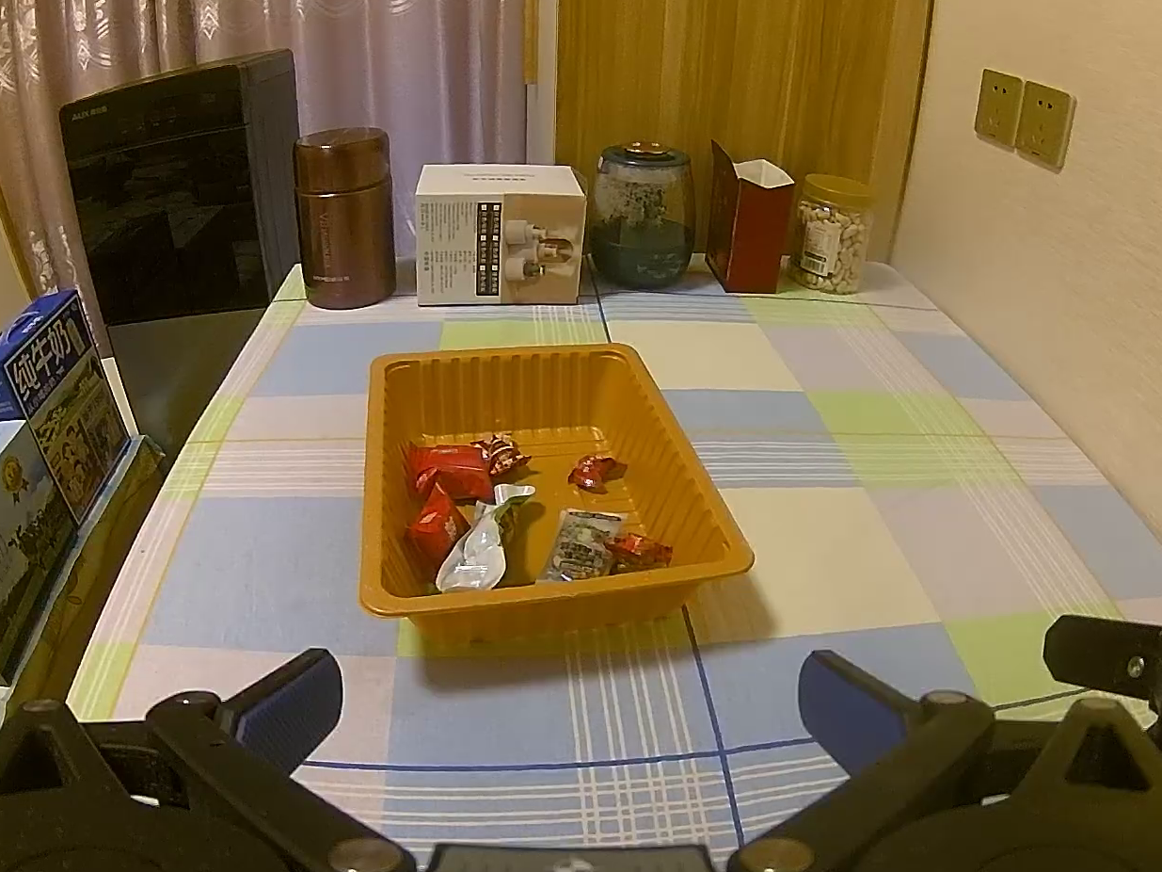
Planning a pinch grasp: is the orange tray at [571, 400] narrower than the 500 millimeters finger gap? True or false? true
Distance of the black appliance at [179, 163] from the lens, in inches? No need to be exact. 32 inches
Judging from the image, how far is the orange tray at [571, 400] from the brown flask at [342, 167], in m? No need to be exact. 0.37 meters
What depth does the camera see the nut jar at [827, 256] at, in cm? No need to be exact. 81 centimeters
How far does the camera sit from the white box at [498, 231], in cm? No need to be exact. 71 centimeters
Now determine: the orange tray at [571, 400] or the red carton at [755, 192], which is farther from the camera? the red carton
